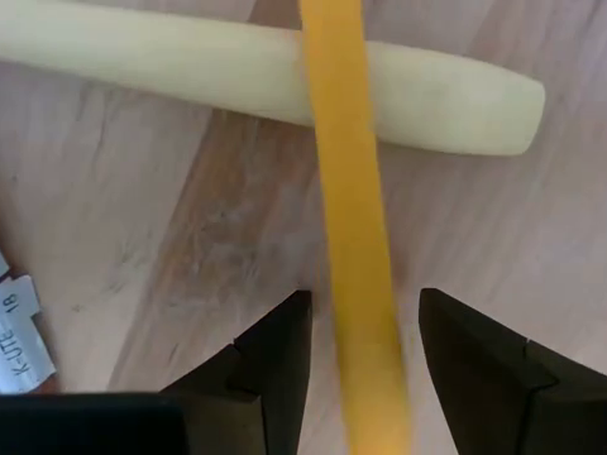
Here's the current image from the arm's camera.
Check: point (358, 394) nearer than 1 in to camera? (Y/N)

N

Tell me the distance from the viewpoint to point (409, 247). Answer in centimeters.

11.0 cm

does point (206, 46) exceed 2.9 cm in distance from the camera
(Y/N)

Y

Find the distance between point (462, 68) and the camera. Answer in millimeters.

81 mm

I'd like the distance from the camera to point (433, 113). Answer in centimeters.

8.2 cm

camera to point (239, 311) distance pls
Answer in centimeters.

10.9 cm

